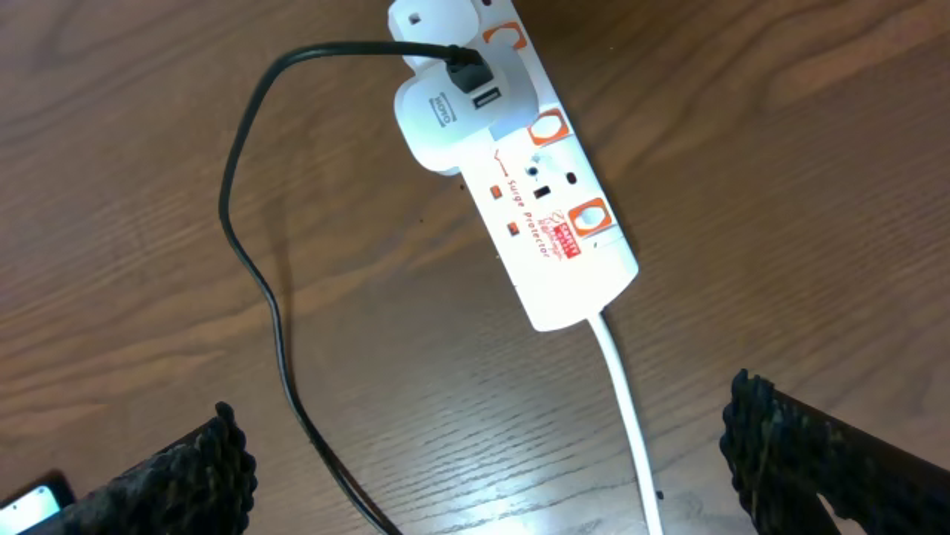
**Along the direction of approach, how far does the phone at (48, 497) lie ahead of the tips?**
16.6 centimetres

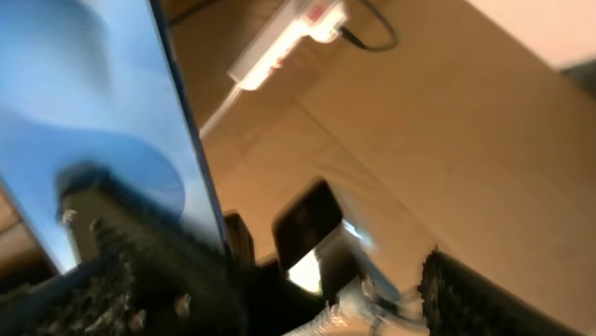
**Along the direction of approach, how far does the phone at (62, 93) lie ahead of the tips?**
4.0 centimetres

